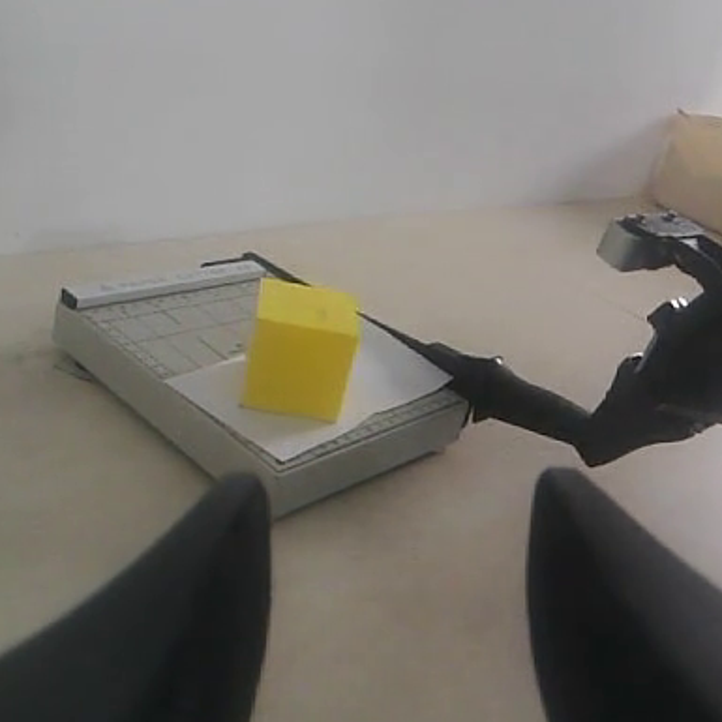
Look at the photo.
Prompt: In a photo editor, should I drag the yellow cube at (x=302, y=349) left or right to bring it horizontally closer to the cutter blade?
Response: right

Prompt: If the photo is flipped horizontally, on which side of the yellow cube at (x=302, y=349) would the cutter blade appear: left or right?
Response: left

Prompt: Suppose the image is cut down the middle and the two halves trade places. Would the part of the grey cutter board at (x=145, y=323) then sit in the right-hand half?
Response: yes

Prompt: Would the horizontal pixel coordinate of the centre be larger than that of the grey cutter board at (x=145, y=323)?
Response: yes

